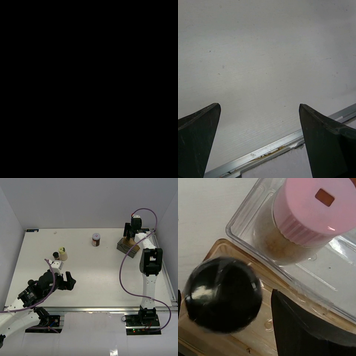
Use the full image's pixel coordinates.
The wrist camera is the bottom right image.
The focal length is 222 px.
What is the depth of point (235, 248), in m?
0.159
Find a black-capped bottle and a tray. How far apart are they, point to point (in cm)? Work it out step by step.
Black-capped bottle: pixel (222, 294), depth ≈ 11.2 cm
Tray: pixel (352, 267), depth ≈ 22.4 cm
Gap across the image ≈ 12.8 cm
Depth gap = 22.4 - 11.2 = 11.2 cm
Straight-line distance = √(gap across the image² + depth gap²) = √(12.8² + 11.2²) = 17.0 cm
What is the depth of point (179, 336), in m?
0.162
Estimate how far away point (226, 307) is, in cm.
11.2
